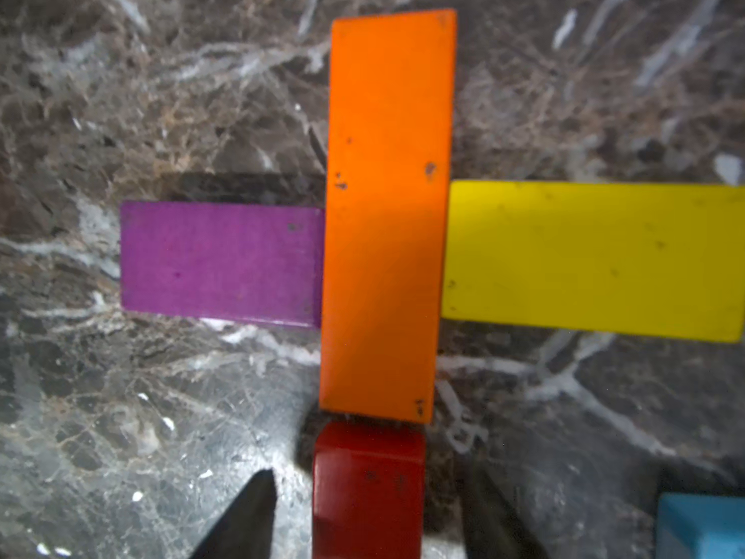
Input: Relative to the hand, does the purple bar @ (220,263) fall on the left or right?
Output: Left
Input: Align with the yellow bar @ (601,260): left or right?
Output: Right
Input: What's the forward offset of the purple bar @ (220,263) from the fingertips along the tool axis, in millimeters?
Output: Approx. 20 millimeters
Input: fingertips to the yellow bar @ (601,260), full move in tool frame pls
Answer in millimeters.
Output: 51 millimeters right, 61 millimeters up, 6 millimeters forward
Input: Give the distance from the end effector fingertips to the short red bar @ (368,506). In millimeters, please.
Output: Approx. 9 millimeters
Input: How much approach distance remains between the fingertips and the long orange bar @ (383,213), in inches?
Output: Approx. 0.7 inches
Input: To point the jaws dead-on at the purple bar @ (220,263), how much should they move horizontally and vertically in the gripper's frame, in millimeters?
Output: 38 millimeters left, 55 millimeters up
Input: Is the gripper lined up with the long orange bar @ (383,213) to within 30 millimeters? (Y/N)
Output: N
